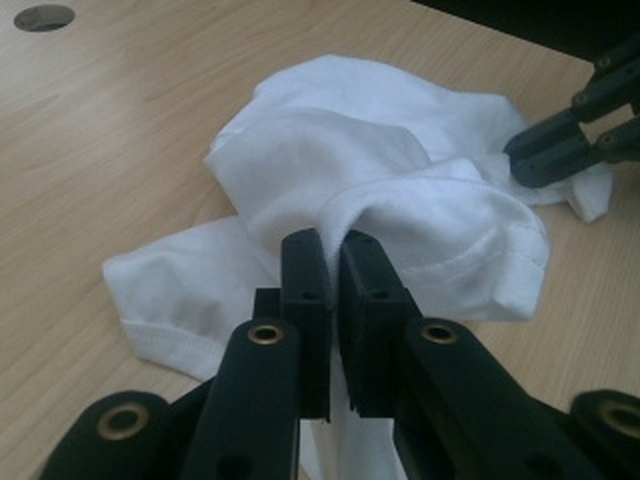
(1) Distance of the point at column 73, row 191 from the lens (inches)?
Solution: Approximately 9.5 inches
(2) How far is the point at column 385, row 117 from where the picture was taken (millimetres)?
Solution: Approximately 275 millimetres
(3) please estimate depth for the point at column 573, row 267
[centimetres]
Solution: Approximately 24.9 centimetres
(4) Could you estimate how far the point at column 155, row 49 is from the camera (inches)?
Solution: Approximately 13.5 inches
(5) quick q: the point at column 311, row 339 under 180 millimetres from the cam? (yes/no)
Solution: Yes
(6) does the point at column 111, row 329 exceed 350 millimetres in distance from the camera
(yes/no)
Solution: No
